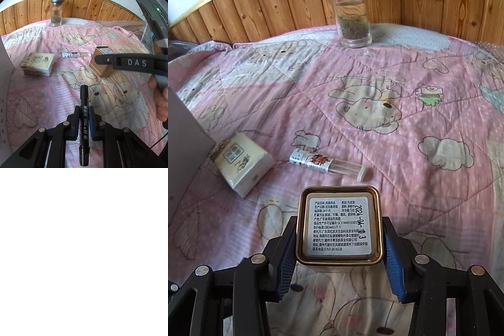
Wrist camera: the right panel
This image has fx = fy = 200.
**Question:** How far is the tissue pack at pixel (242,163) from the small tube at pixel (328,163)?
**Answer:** They're about 9.3 cm apart.

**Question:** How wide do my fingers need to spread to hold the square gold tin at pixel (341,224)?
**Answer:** About 4.7 cm, judging by the image.

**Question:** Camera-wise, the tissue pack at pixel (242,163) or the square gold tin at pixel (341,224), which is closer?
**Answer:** The square gold tin.

